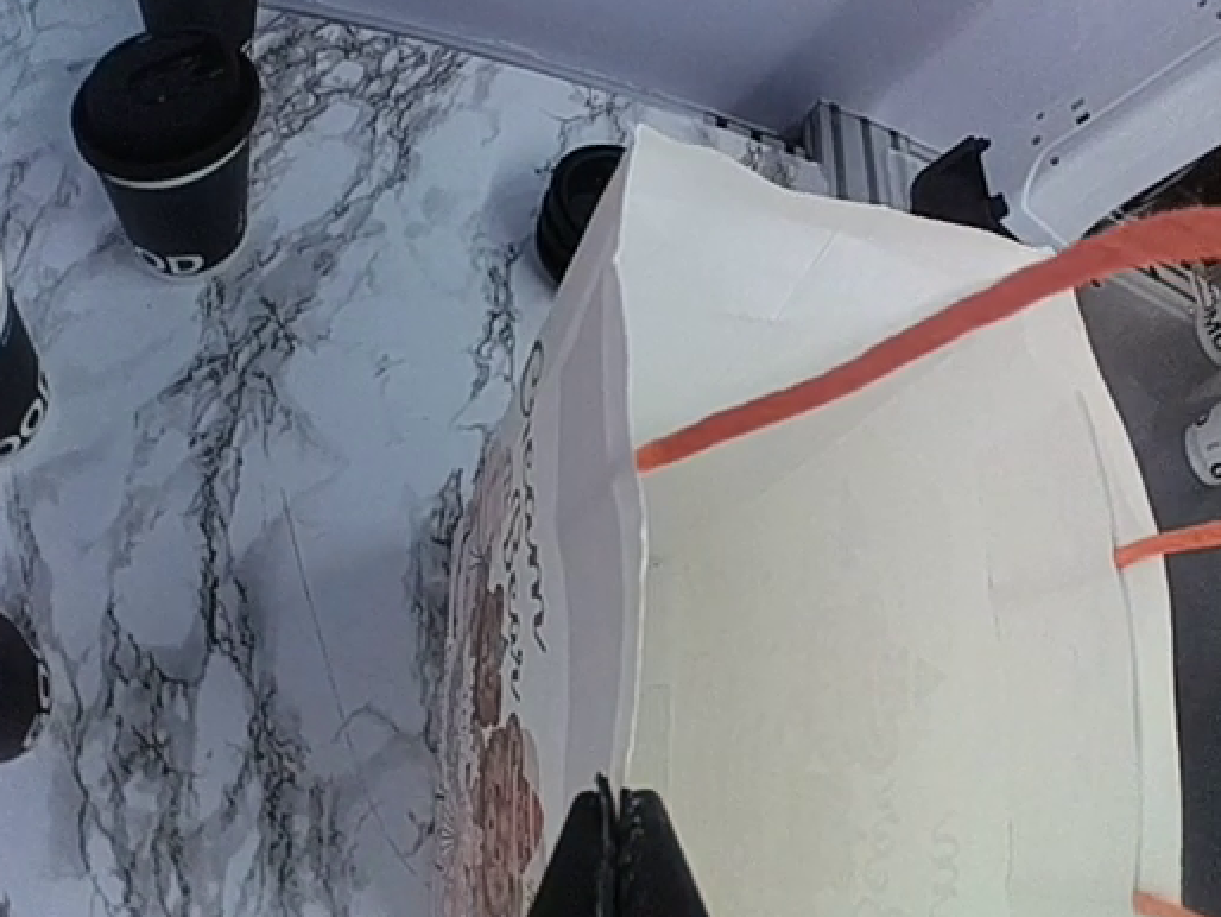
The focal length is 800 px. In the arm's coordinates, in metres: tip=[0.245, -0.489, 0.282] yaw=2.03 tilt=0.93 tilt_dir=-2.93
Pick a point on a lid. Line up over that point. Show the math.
Lid: at (165, 105)
Spot straight below the gripper: (433, 790)
Offset right in the image ≈ -0.152 m
Offset up in the image ≈ 0.250 m
Image right, in the arm's axes = (cos(yaw), sin(yaw)) = (cos(2.03), sin(2.03)) = (-0.443, 0.896)
Image up, in the arm's axes = (-sin(yaw), cos(yaw)) = (-0.896, -0.443)
Move = offset right * image right + offset up * image up = -0.152 * (-0.443, 0.896) + 0.250 * (-0.896, -0.443) = (-0.157, -0.247) m
Target = tip + move = (0.245, -0.489) + (-0.157, -0.247) = (0.088, -0.736) m
Distance to move = sqrt((-0.157)^2 + (-0.247)^2) = 0.293 m
Lined up already (within 0.02 m)? 0.293 >= 0.02, so no
